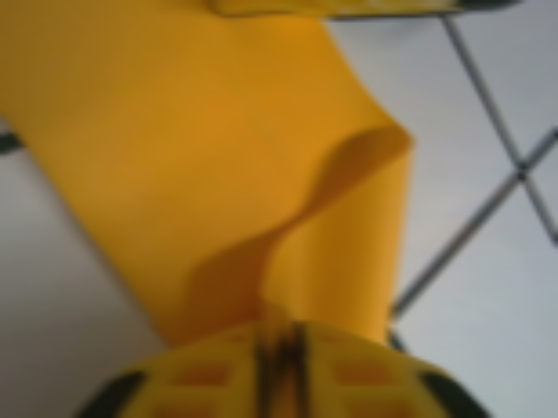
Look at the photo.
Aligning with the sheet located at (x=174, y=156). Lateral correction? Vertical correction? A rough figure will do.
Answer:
1 in to the left / 2 in up
